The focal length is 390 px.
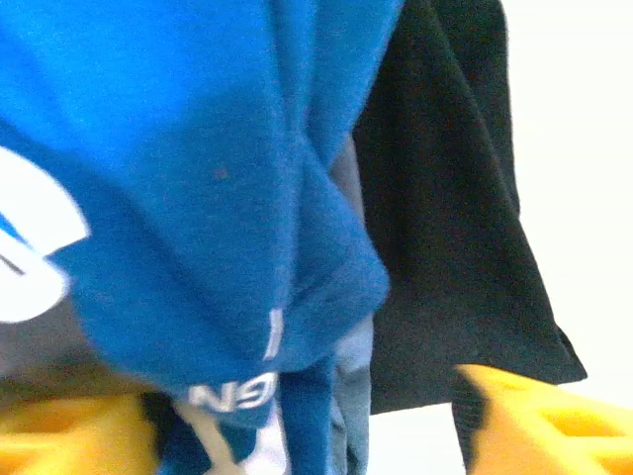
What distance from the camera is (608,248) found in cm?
13.1

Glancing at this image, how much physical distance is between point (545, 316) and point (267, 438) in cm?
8.8

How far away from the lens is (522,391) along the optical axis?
0.076 metres

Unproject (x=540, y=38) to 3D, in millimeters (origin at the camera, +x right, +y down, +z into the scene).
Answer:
(86, -75, 143)

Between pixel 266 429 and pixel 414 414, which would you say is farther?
pixel 414 414

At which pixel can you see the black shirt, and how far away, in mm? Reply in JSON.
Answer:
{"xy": [445, 198], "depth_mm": 117}

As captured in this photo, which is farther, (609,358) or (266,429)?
(609,358)

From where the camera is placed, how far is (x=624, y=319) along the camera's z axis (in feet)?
0.420

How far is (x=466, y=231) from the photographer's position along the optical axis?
0.117 metres

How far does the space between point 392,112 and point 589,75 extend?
78mm

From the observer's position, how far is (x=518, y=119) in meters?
0.145

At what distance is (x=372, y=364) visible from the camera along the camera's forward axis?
0.413 feet

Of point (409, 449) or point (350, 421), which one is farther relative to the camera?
point (409, 449)

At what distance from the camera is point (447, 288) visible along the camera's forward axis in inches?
4.67

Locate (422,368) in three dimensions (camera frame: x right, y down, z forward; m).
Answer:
(0.037, 0.041, 0.126)

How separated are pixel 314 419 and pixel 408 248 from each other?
0.057m

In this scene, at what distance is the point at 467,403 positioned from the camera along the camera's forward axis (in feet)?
0.283
